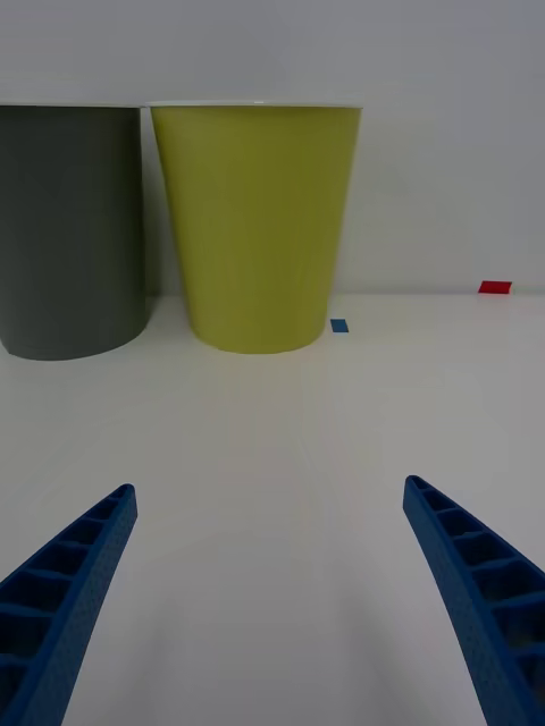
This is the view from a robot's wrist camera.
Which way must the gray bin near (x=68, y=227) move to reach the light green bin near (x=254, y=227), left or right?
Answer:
right
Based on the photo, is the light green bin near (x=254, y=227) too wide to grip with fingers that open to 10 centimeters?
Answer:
yes
